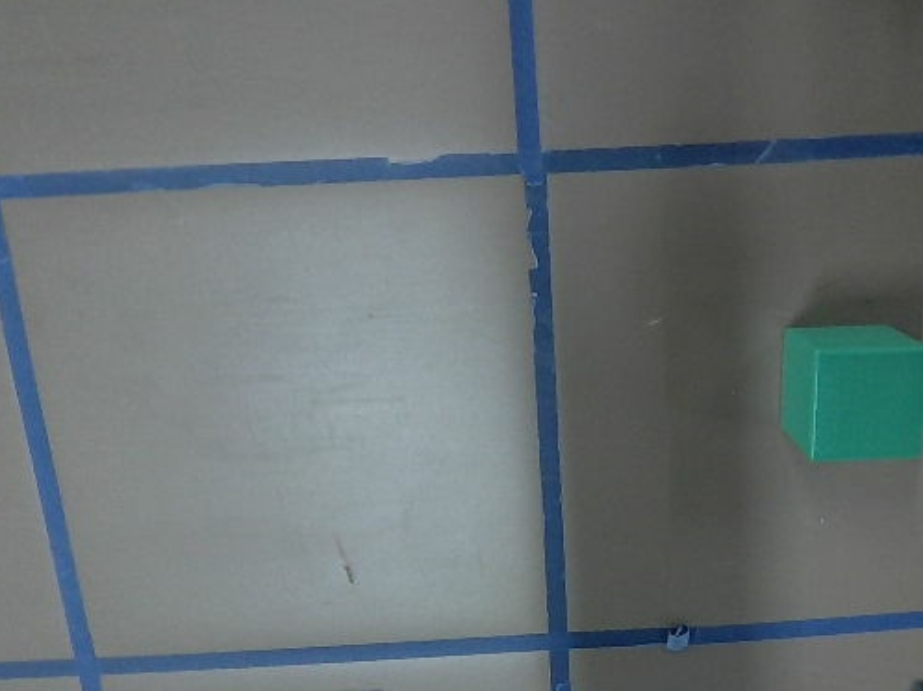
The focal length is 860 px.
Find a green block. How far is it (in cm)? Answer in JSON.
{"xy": [855, 380], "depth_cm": 36.8}
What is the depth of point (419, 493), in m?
0.421
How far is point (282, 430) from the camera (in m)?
0.410
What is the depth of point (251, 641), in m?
0.441
